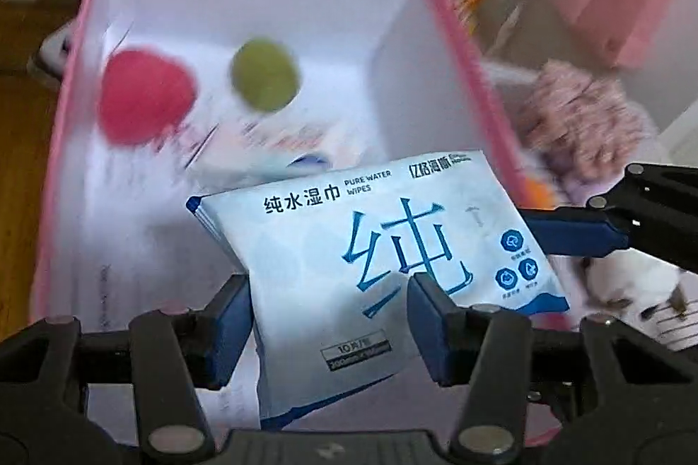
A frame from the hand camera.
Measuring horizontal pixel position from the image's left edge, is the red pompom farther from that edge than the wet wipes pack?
No.
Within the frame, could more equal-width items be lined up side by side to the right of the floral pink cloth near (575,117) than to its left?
No.
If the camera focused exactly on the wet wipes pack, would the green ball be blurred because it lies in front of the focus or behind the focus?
Behind the focus.
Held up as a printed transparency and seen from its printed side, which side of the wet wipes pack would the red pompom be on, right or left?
Left.
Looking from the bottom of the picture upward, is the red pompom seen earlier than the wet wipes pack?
No.
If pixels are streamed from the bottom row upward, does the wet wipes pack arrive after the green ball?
No.
